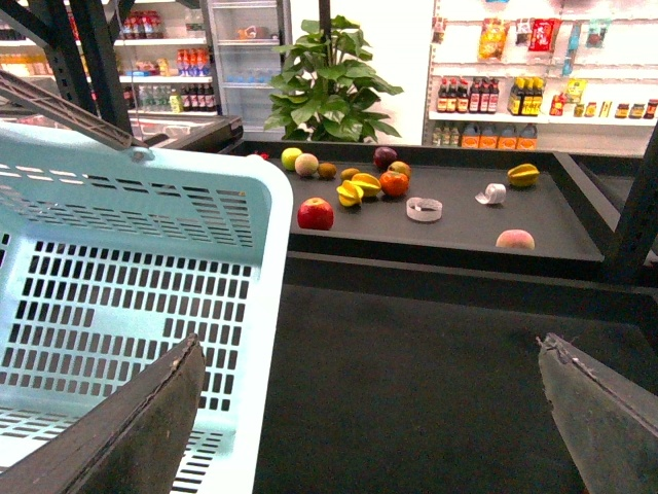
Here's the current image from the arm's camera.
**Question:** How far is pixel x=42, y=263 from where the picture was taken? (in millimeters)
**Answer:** Maybe 489 mm.

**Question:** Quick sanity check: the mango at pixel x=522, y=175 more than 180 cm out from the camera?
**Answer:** No

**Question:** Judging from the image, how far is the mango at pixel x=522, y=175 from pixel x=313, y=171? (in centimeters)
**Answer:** ~67.0 cm

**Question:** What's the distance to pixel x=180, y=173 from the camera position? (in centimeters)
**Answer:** It's 29.7 cm away.

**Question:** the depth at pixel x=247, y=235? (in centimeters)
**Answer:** Approximately 40.4 cm.

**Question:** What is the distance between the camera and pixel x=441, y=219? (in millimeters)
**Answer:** Maybe 1105 mm.

